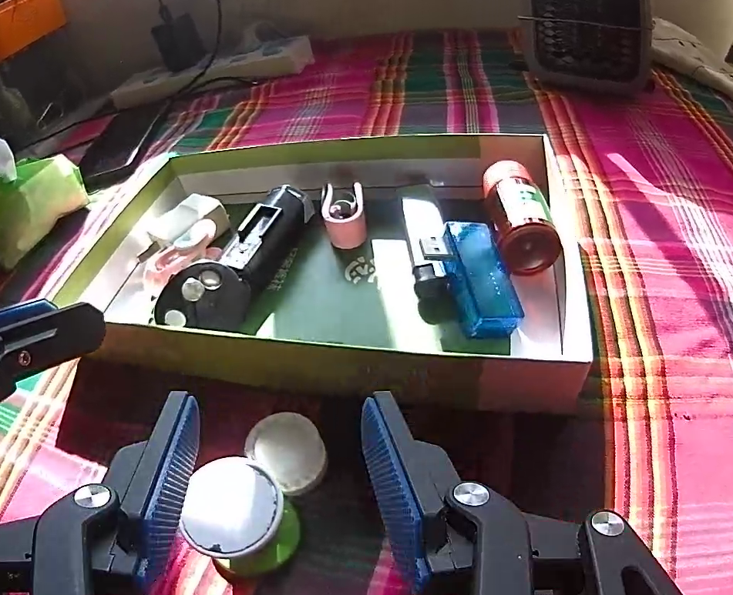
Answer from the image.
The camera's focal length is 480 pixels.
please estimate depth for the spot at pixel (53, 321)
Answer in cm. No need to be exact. 14cm
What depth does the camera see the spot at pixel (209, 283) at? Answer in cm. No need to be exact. 21cm
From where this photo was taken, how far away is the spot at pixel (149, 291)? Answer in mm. 227mm
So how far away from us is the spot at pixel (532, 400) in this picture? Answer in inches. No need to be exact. 6in
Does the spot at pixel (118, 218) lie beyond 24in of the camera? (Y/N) N
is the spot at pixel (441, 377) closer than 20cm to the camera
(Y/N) Y
